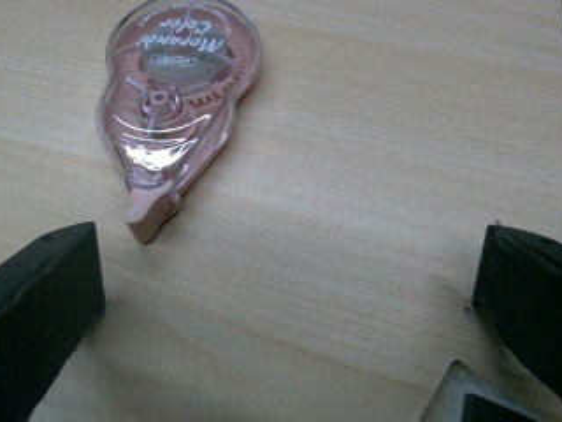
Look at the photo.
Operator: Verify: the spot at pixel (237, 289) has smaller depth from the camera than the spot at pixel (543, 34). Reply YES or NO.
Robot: YES
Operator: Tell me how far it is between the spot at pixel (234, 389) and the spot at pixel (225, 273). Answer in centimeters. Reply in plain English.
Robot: The spot at pixel (225, 273) lies at a distance from the spot at pixel (234, 389) of about 2.8 cm.
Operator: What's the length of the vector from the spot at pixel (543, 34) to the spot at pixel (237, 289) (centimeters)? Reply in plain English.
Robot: The straight-line distance between the spot at pixel (543, 34) and the spot at pixel (237, 289) is 15.5 cm.
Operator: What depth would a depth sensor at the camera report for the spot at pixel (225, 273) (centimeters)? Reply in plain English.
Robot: The photo places the spot at pixel (225, 273) at a depth of 10.1 cm.
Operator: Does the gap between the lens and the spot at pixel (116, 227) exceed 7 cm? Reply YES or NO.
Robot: YES
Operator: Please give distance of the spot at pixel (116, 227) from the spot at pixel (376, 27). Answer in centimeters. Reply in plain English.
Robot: The straight-line distance between the spot at pixel (116, 227) and the spot at pixel (376, 27) is 12.4 cm.
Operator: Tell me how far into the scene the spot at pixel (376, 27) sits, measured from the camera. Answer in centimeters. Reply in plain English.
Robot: Relative to the camera, the spot at pixel (376, 27) sits at a depth of 15.3 cm.
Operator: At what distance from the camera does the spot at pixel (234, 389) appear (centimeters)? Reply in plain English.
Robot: The spot at pixel (234, 389) has a depth from the camera of 8.9 cm.
